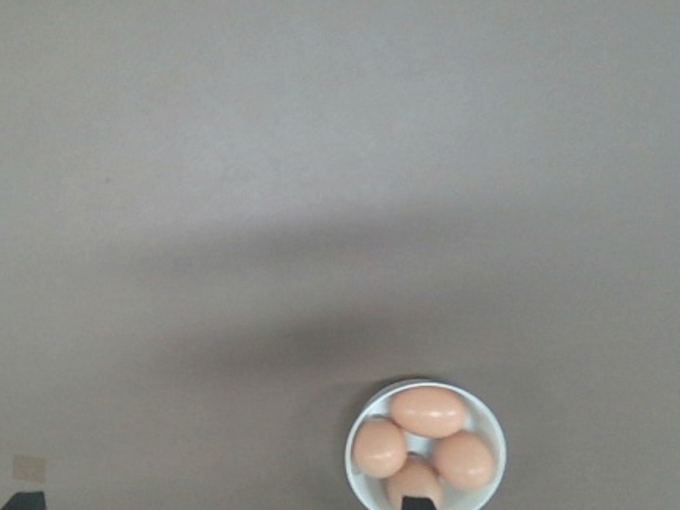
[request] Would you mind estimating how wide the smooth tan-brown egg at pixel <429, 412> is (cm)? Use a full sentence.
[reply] To grasp the smooth tan-brown egg at pixel <429, 412>, the gripper must open about 4 cm.
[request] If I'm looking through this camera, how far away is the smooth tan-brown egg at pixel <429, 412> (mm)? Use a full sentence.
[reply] Measured from the camera, the smooth tan-brown egg at pixel <429, 412> is 453 mm away.
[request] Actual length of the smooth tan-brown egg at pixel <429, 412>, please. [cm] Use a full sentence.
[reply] The estimated length of the smooth tan-brown egg at pixel <429, 412> is 6 cm.
